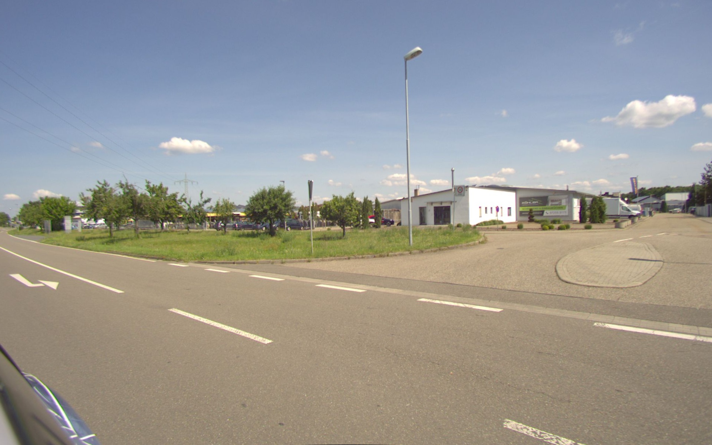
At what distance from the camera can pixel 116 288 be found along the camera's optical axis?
940 centimetres

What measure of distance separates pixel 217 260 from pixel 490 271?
1064 cm

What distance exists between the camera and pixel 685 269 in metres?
9.43

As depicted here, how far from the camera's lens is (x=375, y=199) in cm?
4615

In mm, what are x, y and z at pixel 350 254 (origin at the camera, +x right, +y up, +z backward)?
(-10, -1246, -14413)

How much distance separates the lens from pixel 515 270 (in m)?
10.5

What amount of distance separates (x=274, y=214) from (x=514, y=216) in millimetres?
42183

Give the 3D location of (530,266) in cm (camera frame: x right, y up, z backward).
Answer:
(529, -130, -1086)

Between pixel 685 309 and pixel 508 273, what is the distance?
4160 millimetres

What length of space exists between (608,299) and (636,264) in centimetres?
433

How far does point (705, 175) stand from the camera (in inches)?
2483

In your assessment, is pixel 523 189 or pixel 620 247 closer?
pixel 620 247

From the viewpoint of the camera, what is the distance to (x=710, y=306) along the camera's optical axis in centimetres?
610

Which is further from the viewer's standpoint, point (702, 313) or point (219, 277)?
point (219, 277)

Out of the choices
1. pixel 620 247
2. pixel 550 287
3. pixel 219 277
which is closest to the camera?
pixel 550 287

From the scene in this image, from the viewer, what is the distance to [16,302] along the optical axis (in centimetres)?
780

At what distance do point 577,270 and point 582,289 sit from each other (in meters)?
2.28

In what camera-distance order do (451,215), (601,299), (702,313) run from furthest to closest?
(451,215)
(601,299)
(702,313)

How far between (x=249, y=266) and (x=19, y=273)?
7.86 m

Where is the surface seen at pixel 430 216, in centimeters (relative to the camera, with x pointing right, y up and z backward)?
(1018, 58, -4703)

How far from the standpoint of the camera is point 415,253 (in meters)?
14.7

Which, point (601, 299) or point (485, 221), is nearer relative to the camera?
point (601, 299)

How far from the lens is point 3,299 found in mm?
8033
